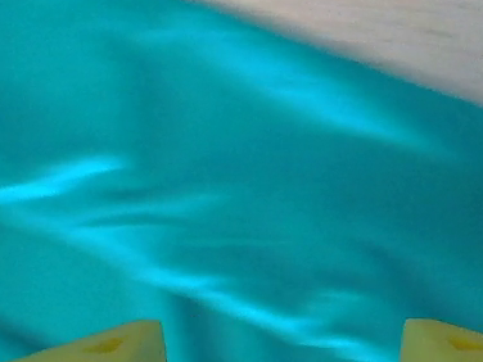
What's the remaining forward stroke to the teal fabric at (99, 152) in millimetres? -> 108 mm.
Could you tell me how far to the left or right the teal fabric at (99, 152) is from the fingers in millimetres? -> 70 mm left.
